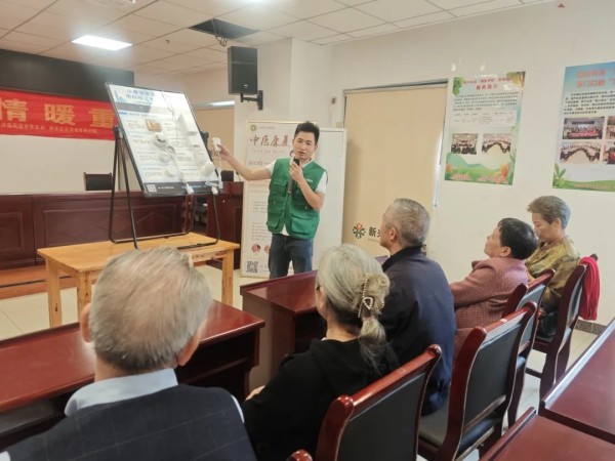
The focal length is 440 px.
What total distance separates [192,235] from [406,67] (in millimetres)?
3042

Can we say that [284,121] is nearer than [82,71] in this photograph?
Yes

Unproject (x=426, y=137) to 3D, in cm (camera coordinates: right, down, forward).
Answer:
(120, -93, 446)

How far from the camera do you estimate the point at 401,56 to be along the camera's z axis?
14.8ft

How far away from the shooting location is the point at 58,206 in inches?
173

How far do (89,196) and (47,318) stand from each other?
155cm

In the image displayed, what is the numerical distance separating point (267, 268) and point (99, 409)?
429cm

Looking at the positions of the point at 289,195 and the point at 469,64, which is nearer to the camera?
the point at 289,195

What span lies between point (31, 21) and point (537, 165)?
5139 mm

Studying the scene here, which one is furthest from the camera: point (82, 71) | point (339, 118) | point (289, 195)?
point (82, 71)

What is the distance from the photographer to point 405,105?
457 centimetres

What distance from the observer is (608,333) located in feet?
5.11

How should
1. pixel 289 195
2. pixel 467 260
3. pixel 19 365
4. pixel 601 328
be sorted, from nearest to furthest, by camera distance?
pixel 19 365 < pixel 289 195 < pixel 601 328 < pixel 467 260

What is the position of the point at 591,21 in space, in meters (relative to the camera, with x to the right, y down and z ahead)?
(2.17, -1.60, 3.38)

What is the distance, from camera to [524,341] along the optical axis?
1.78m

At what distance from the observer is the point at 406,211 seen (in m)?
1.73

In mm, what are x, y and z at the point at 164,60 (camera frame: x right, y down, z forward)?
(-2033, -2412, 6293)

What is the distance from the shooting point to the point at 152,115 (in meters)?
2.27

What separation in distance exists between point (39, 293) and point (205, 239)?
241cm

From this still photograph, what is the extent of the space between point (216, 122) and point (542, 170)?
518 cm

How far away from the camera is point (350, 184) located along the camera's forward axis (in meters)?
5.15

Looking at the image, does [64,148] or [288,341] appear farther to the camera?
[64,148]

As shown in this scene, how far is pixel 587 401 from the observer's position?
1139 millimetres
